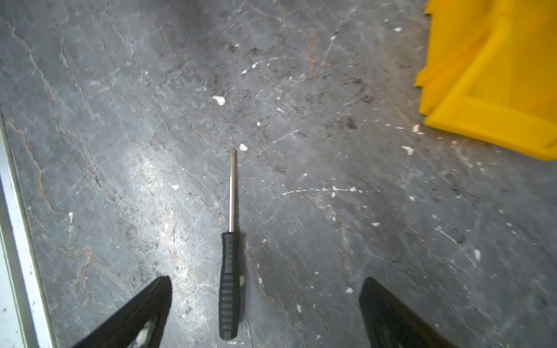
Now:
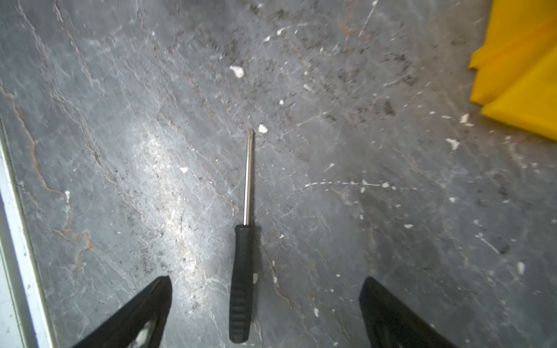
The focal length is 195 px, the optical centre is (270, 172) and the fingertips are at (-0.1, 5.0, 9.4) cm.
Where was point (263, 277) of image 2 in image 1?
[249, 279]
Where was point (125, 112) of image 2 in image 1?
[122, 140]
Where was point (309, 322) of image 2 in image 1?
[293, 318]
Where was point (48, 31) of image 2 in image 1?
[55, 76]
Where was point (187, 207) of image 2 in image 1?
[179, 220]
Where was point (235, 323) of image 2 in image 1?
[223, 320]
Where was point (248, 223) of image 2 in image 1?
[233, 230]
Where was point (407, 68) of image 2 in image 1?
[363, 89]
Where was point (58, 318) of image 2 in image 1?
[60, 331]
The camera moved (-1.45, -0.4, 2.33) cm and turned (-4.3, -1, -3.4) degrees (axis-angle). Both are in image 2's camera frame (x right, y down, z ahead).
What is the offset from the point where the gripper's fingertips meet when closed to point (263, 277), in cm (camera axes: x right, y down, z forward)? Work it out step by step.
Match in image 1: (249, 279)
Lens distortion: small
With the camera's turn undone = (249, 279) rotated by (4.3, 1, 3.4) degrees = (248, 259)
Shift in y = 259 - 277 = -18 px
Pixels from centre = 259 - 172 = 87 px
Depth = (focal length * move down - pixels from centre * move ahead) / shift = (195 * (-0.4) - 87 * 2.33) / (-18) = (-78 - 202.71) / (-18) = -280.71 / (-18) = 15.6 cm
Right of the camera ~ -0.5 cm
Down from the camera ~ 7.9 cm
From the fingertips = (right, down, depth) - fingertips = (-0.5, 7.9, 15.6) - (-0.1, 5.0, 9.4) = (-0.4, 2.9, 6.2) cm
Is that point where the fingertips would close? no
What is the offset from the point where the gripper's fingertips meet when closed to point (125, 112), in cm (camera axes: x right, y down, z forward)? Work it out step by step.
Match in image 1: (122, 140)
Lens distortion: small
With the camera's turn undone = (122, 140) rotated by (4.3, 1, 3.4) degrees = (127, 117)
Shift in y = 117 - 112 = 5 px, too small to triangulate
Depth ~ 16.0 cm
Right of the camera ~ -11.9 cm
Down from the camera ~ -4.6 cm
From the fingertips = (right, down, depth) - fingertips = (-11.9, -4.6, 16.0) - (-0.1, 5.0, 9.4) = (-11.8, -9.6, 6.6) cm
Is that point where the fingertips would close? no
